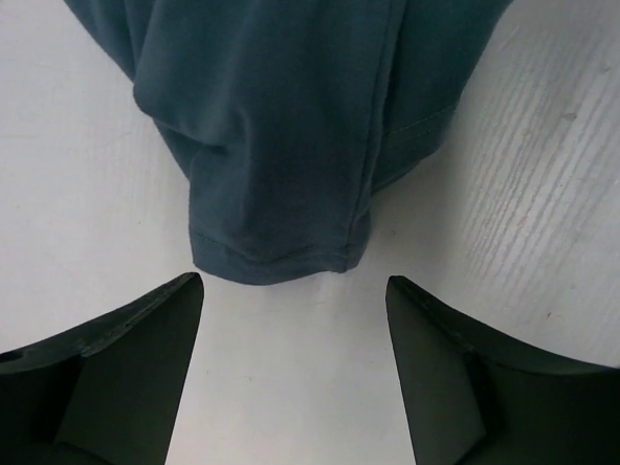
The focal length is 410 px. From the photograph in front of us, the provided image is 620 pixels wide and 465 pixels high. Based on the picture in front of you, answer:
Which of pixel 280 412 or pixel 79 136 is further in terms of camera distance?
pixel 280 412

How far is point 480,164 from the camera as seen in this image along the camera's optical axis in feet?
0.511

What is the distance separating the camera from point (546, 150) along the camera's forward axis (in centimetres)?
14.8

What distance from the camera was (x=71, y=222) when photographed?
0.718 ft

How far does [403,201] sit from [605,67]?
0.264 ft

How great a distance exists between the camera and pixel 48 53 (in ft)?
0.613

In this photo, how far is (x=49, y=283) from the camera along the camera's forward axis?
0.240m

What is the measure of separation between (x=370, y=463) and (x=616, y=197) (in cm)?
17.9

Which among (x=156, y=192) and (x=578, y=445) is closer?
(x=578, y=445)

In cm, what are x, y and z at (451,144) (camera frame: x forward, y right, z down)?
(15.6, 5.4, -3.4)

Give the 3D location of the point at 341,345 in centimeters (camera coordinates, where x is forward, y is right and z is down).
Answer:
(20.2, 1.6, 5.6)

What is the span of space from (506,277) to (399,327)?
6.5cm

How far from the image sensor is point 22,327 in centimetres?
26.2

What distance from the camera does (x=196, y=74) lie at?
125mm

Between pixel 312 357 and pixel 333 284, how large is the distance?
0.148 ft

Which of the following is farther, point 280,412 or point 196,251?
point 280,412

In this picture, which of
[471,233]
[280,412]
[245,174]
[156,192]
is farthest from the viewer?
[280,412]

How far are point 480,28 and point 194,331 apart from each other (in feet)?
0.428

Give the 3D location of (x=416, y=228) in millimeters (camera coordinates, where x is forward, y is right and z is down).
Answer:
(171, 44, -2)

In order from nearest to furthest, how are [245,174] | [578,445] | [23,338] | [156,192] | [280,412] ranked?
[578,445], [245,174], [156,192], [280,412], [23,338]

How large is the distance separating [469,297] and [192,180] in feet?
0.415

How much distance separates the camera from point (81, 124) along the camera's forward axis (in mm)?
196

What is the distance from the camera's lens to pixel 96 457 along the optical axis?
7.7 cm
